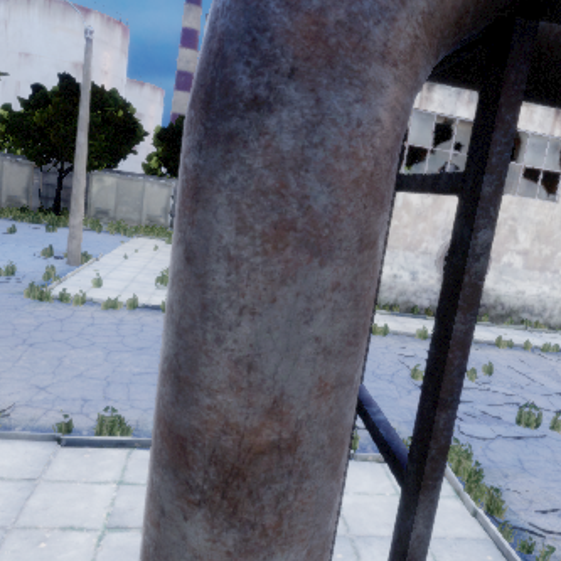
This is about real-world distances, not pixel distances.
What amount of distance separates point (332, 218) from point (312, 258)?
11cm

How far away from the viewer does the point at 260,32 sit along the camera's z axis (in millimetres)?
1216

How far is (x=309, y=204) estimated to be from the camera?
1251mm

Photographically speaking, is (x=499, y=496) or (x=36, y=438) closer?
(x=499, y=496)

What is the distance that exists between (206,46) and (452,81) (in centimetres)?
156

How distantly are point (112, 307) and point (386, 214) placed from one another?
1584cm

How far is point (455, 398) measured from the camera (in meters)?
1.63

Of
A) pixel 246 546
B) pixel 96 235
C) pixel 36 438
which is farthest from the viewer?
pixel 96 235

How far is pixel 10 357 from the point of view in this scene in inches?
454

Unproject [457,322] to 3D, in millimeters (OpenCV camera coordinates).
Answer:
(538, 129, 1584)

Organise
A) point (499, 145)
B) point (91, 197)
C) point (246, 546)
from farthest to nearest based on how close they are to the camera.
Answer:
point (91, 197) → point (499, 145) → point (246, 546)

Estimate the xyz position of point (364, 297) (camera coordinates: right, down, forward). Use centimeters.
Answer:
(23, 5, 140)

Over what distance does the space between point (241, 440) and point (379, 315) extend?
65.1ft

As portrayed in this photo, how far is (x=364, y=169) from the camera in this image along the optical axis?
4.22 feet

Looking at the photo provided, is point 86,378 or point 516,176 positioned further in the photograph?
point 516,176

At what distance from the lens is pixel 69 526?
645cm

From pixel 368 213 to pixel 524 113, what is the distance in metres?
22.7

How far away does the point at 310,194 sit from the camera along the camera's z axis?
1247 millimetres

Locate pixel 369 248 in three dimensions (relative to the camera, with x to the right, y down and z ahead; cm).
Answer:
(23, -8, 137)

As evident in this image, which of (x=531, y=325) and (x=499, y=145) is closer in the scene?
(x=499, y=145)

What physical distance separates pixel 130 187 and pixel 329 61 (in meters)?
39.3

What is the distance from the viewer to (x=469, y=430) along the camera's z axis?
10.5m

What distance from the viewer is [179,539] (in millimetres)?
1437
